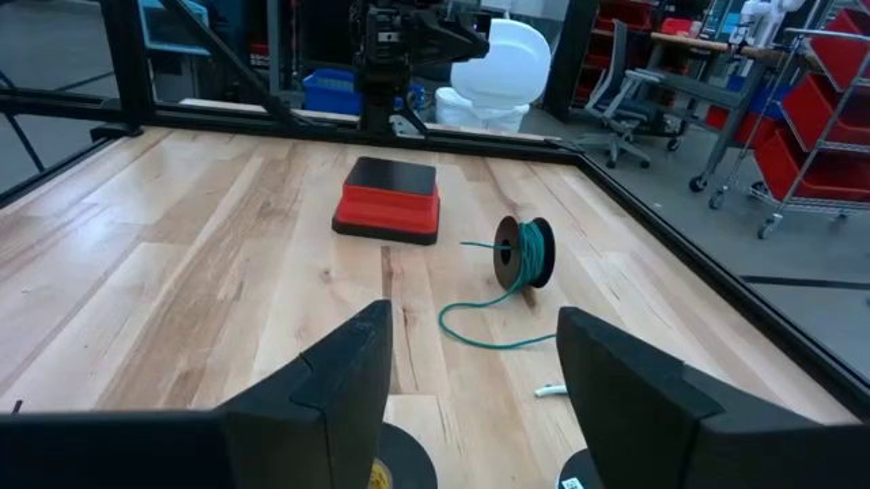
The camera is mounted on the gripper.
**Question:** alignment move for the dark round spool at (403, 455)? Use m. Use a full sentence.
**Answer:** Centering the claw on the dark round spool at (403, 455) means moving it 0.029 m left and 0.132 m down.

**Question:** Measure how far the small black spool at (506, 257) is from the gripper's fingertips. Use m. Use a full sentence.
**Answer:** The small black spool at (506, 257) sits 0.317 m from the gripper's fingertips.

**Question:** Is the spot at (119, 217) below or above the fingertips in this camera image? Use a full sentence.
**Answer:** The spot at (119, 217) appears above the fingertips in the camera image.

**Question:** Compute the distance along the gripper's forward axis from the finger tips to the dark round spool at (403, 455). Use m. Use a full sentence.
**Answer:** In the gripper's forward direction, the gap from the tips to the dark round spool at (403, 455) measures 0.084 m.

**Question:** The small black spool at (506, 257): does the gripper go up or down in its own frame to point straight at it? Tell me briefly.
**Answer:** Move the gripper down.

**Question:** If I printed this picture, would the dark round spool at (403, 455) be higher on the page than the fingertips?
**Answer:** No.

